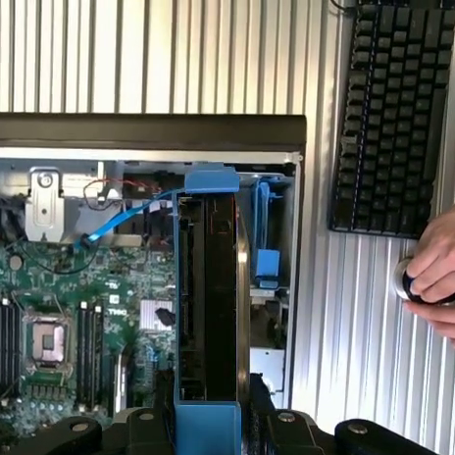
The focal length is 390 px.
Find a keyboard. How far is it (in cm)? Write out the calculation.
Position in the image: (391, 117)
Opposite edges: (346, 110), (442, 123)
Size in pixels = √((442 − 346)² + (123 − 110)²) = 97 px
True size ≈ 12.0 cm
Depth = focal length × true size ÷ size in pixels = 390 × 12.0 ÷ 97 = 48.2 cm
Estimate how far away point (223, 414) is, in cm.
11.3
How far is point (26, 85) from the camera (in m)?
0.568
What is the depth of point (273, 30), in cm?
52.7
